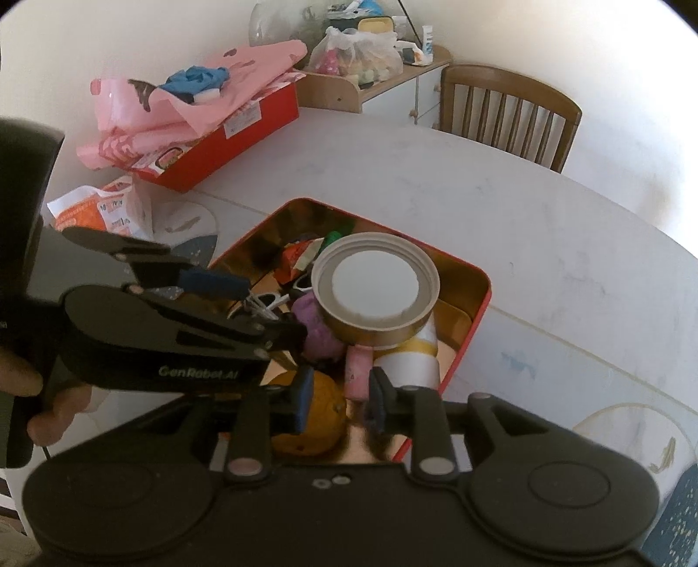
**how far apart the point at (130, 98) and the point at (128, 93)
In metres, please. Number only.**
0.009

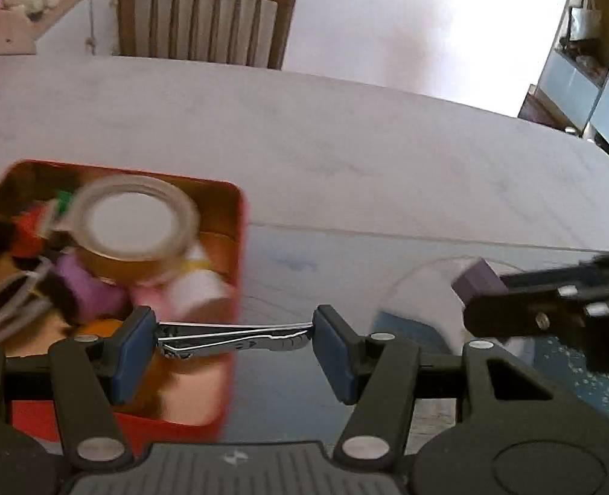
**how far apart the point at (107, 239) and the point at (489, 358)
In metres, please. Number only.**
0.211

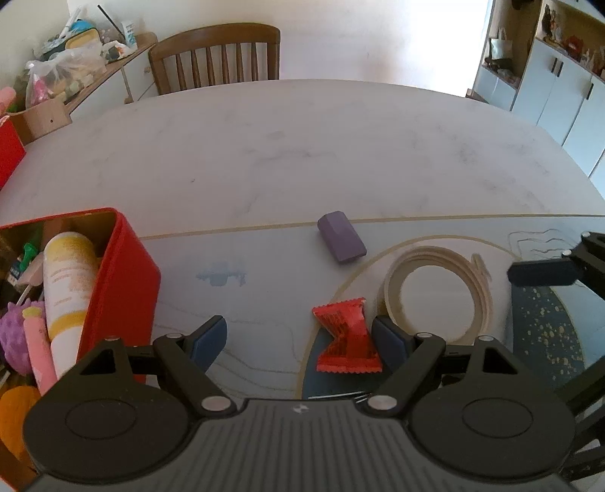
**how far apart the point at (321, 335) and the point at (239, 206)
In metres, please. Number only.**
0.124

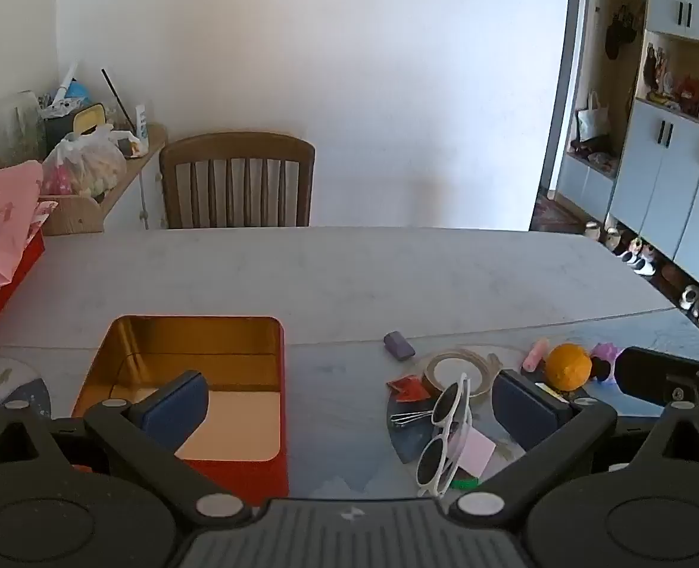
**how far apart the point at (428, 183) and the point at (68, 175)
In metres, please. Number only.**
1.097

